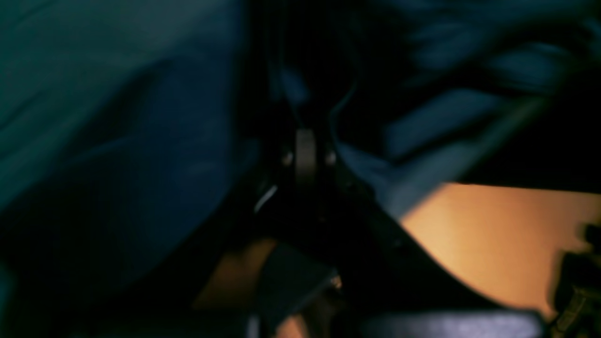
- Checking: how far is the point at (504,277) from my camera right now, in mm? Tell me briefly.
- The distance between the lens and the point at (504,277) is 181 millimetres.
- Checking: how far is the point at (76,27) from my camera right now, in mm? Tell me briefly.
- The distance between the lens and the point at (76,27) is 123 millimetres.
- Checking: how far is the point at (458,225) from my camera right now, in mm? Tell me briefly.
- The distance between the lens and the point at (458,225) is 171 millimetres.
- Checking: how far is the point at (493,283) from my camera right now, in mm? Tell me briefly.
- The distance between the lens and the point at (493,283) is 179 millimetres.
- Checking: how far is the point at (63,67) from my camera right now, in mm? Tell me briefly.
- The distance between the lens and the point at (63,67) is 123 millimetres.
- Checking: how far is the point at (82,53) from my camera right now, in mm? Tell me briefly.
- The distance between the lens and the point at (82,53) is 125 millimetres.
